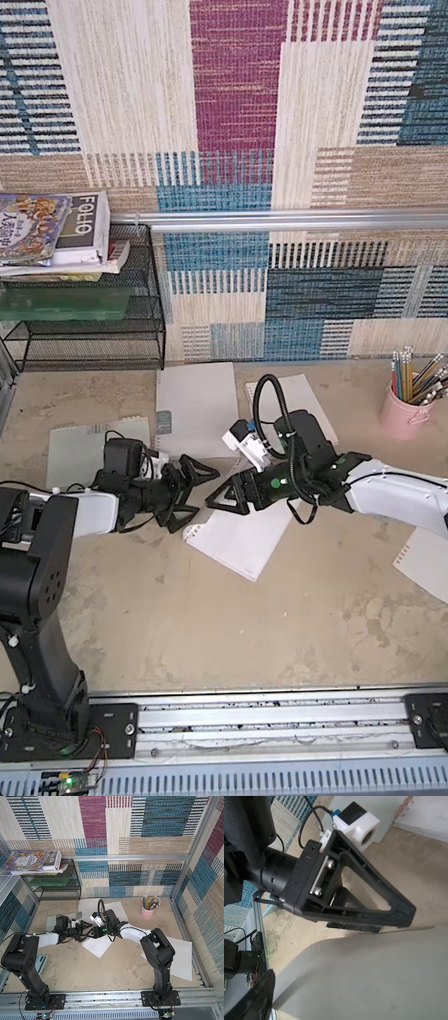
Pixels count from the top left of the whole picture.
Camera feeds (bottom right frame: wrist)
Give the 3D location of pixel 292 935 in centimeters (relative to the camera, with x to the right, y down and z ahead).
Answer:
(-11.7, 6.9, 32.1)

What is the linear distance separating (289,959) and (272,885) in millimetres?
225

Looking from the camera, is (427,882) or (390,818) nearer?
(427,882)

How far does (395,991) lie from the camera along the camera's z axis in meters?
0.074

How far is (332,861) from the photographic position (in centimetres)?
9.4

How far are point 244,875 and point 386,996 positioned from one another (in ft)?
0.604

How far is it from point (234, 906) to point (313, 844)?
65.6 cm

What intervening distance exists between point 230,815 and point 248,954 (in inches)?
15.15

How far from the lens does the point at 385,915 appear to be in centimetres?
9.1

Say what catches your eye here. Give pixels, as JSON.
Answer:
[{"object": "pale curved sheet", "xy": [385, 970]}]

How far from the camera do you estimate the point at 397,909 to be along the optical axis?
9.2 cm

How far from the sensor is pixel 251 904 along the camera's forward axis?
595 millimetres

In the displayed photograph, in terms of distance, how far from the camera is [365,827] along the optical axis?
0.148m

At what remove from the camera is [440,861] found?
0.173m

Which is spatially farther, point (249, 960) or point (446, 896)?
point (249, 960)

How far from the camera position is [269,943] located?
0.385 meters

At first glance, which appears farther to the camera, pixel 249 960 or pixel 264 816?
pixel 249 960

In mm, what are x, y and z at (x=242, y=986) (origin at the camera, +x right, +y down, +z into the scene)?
(-348, 270, 426)
